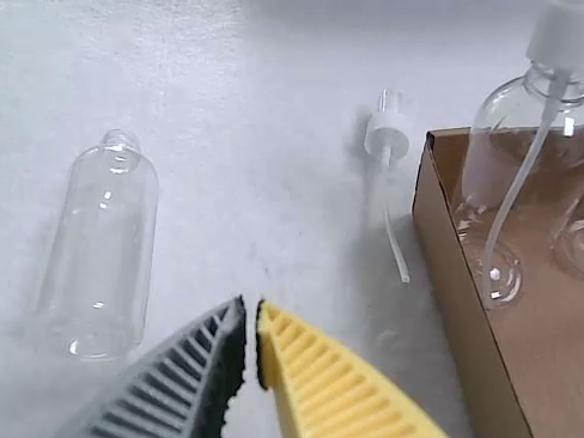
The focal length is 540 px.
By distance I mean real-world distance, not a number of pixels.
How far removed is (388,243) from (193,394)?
17.0 cm

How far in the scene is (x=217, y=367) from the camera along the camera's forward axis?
0.11 m

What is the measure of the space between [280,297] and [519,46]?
24.9cm

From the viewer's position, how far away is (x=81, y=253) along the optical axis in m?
0.26

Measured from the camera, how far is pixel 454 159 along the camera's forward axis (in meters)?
0.23

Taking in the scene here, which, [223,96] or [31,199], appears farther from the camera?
[223,96]

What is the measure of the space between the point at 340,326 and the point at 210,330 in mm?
116

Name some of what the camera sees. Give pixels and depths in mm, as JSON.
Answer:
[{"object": "uncapped bottle", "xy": [103, 241], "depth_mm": 261}]

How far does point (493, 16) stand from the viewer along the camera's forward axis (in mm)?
384

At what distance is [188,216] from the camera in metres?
0.27

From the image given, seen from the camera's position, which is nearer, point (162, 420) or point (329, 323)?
point (162, 420)

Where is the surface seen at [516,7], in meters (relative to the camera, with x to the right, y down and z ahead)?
(0.163, -0.153, 0.391)

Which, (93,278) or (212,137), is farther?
(212,137)

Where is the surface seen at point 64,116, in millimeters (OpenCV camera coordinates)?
(-138, -62, 326)

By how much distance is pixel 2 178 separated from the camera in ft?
0.95

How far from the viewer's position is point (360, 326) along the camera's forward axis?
22.7 centimetres

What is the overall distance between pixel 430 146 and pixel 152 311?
5.44 inches

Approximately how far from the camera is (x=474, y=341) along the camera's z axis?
0.19m
